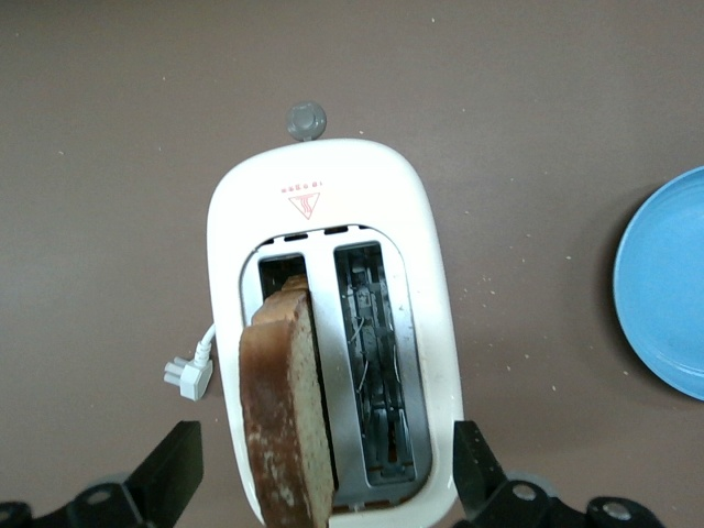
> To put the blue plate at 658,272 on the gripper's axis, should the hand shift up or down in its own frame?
Up.
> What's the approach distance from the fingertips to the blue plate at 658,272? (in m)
About 0.203 m.
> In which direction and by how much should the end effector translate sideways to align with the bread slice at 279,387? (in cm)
1.7 cm left.
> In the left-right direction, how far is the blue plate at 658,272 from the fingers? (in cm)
27.0 cm right.
